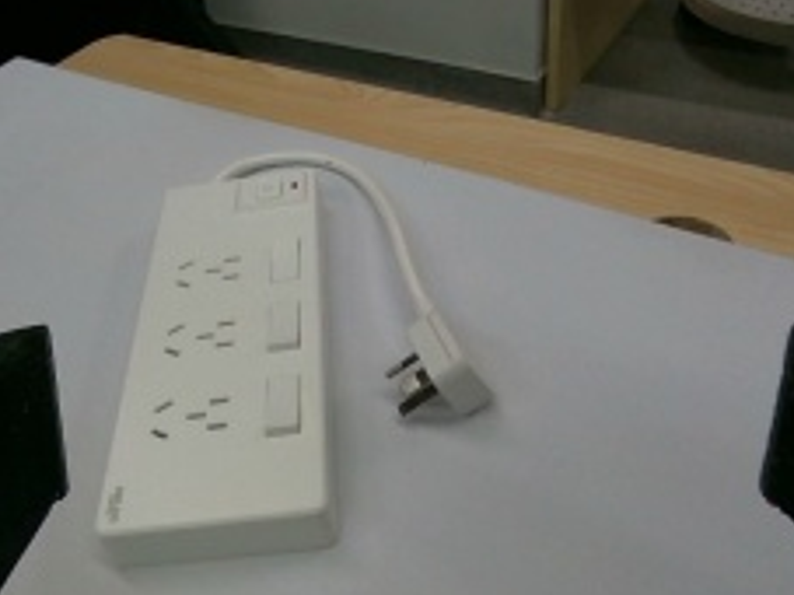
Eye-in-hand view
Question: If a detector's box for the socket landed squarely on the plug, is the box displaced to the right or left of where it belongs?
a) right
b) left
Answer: a

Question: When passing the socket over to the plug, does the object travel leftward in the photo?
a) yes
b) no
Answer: b

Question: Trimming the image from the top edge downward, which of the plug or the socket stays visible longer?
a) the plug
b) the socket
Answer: b

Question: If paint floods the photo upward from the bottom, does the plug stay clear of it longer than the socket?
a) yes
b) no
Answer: a

